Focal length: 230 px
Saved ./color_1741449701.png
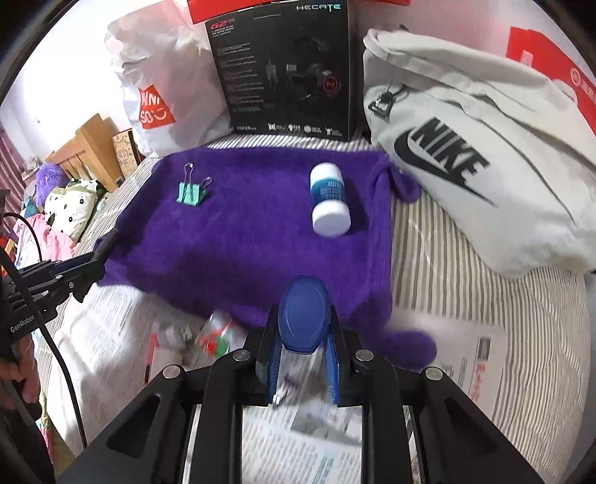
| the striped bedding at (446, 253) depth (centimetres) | 21 |
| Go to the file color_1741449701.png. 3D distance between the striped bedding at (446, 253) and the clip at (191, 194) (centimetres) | 31 |
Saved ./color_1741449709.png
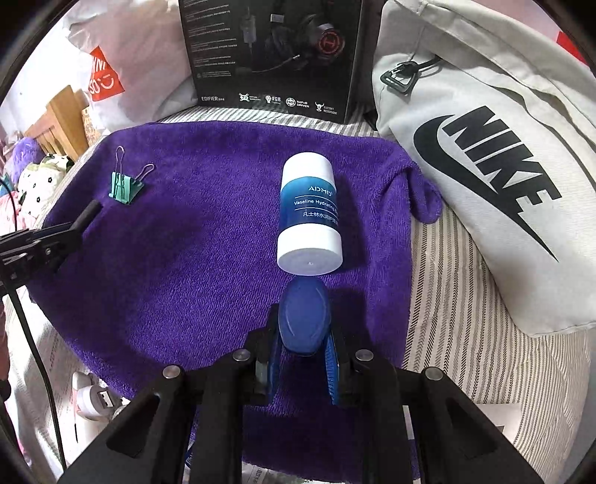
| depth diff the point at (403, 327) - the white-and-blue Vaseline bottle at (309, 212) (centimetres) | -2 |
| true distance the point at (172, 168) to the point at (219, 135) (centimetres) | 6 |
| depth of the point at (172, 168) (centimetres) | 18 |
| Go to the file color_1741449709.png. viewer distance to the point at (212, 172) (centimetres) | 18 |
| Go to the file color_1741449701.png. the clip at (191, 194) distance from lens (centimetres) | 27 |
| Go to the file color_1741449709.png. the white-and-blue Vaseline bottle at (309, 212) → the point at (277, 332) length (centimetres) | 6 |
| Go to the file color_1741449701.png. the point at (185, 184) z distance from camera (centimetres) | 27 |
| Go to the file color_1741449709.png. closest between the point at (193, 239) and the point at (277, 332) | point at (277, 332) |
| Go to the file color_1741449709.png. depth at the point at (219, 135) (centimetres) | 17 |
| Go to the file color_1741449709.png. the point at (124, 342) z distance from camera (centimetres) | 11 |
